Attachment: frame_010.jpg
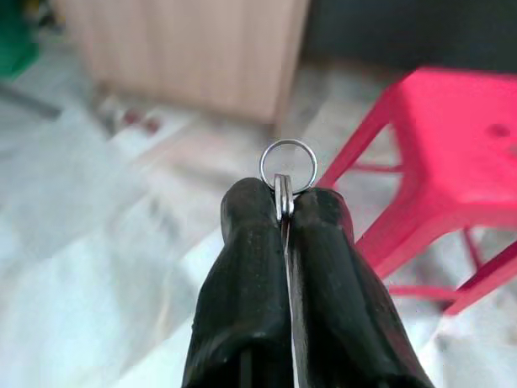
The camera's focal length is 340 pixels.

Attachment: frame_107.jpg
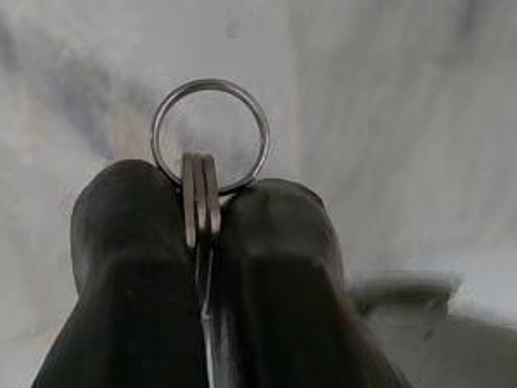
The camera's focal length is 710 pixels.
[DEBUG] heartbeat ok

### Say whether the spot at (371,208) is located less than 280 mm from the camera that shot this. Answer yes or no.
no

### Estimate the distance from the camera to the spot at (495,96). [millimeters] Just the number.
692

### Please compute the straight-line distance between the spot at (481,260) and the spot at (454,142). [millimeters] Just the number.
112

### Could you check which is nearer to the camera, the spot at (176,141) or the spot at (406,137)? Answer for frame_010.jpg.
spot at (406,137)

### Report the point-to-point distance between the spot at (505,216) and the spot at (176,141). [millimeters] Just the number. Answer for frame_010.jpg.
822

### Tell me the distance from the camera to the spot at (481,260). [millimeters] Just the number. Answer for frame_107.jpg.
689

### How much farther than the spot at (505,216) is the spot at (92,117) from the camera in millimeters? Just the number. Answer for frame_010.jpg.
570

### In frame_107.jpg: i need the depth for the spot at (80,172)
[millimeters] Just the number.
646

